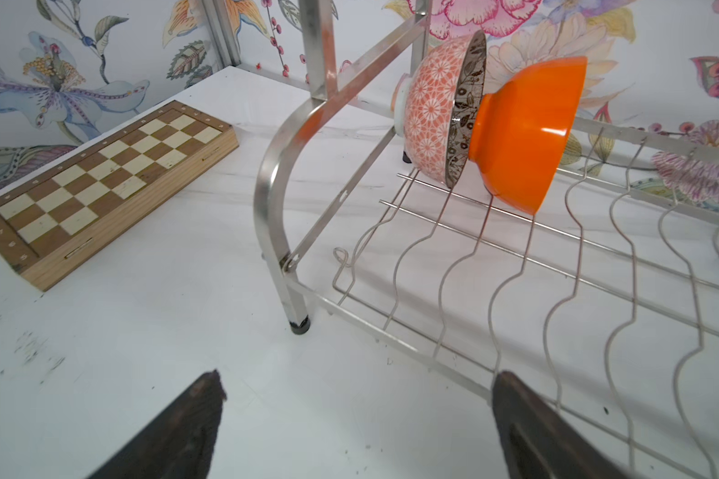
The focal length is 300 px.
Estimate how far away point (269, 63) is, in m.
0.579
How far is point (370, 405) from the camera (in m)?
0.211
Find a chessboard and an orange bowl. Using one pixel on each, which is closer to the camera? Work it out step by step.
Chessboard: at (51, 223), depth: about 28.5 cm
Orange bowl: at (524, 121), depth: about 20.6 cm
Comparison: 20.6 < 28.5
Closer to the camera: orange bowl
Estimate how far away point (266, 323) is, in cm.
25.0
